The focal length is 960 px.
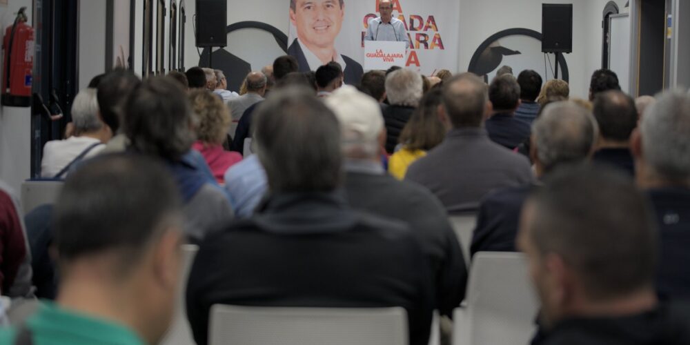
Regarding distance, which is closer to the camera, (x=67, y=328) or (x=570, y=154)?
(x=67, y=328)

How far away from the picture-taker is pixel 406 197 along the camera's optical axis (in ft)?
8.99

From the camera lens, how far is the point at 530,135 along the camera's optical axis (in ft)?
17.1

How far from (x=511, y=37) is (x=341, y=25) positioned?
132 inches

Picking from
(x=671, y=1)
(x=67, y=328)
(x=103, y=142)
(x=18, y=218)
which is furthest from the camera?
(x=671, y=1)

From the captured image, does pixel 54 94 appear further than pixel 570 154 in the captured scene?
Yes

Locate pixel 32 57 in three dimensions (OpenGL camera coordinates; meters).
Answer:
(-1.89, 0.70, -5.83)

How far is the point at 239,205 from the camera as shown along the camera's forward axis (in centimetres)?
352

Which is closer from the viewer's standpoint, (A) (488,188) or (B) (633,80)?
(A) (488,188)

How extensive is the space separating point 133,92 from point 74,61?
5443mm

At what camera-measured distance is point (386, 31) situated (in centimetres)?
1198

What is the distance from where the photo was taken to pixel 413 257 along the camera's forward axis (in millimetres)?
2264

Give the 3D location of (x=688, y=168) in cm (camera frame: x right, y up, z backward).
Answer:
(84, 1, -235)

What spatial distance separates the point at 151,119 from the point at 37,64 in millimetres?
4612

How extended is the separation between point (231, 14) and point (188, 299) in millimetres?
15238

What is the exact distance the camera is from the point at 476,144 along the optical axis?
11.9 feet

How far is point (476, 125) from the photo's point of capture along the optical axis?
148 inches

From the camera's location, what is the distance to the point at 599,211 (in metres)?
1.44

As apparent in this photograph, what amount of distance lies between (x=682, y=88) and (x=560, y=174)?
1.47m

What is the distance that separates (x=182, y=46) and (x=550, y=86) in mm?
11074

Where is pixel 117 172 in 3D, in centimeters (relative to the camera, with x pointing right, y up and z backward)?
(-34, 0, -143)

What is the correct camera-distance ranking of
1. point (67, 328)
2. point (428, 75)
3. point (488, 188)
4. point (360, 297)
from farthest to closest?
point (428, 75) > point (488, 188) > point (360, 297) > point (67, 328)

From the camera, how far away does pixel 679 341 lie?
4.74ft
